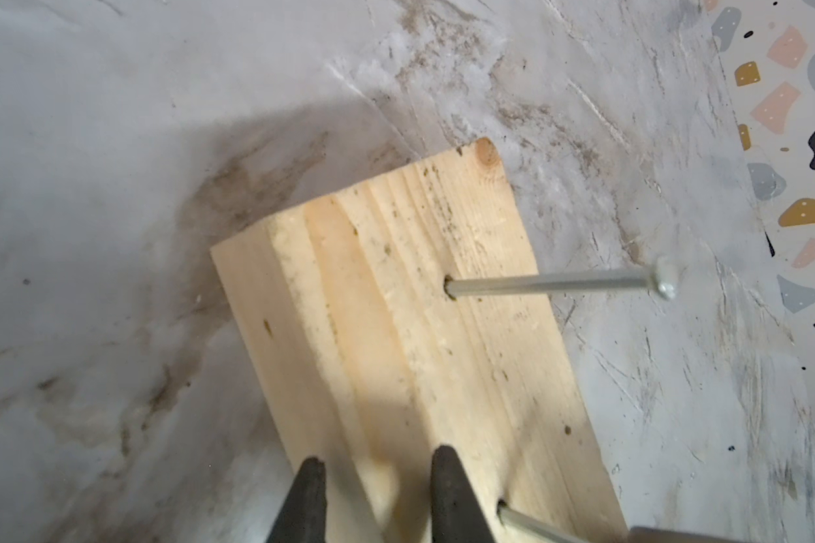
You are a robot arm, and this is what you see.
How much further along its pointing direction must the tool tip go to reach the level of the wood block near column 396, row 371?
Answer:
0.9 cm
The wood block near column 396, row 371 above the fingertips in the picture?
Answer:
yes
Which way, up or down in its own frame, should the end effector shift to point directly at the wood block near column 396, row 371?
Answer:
up
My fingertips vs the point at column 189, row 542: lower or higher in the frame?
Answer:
higher
